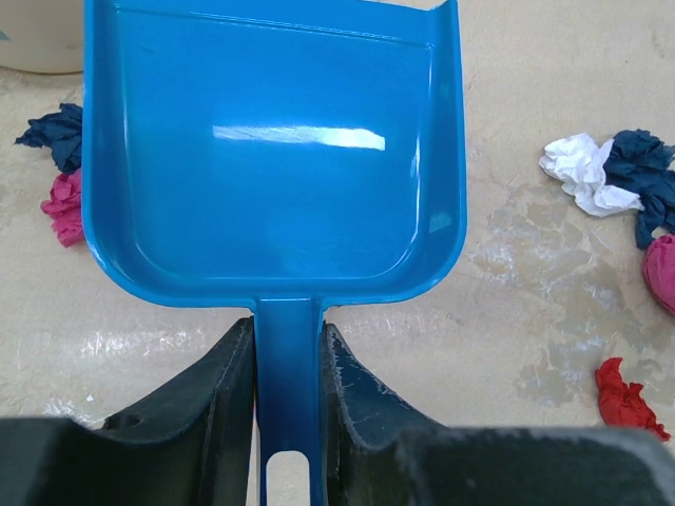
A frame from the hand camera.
| the spot at (222, 214) z-depth | 14.8 centimeters |
| measured distance the spot at (189, 402) to the spot at (222, 214) | 7.9 centimeters |
| real distance the spot at (21, 400) to the spot at (409, 258) | 23.4 centimeters |
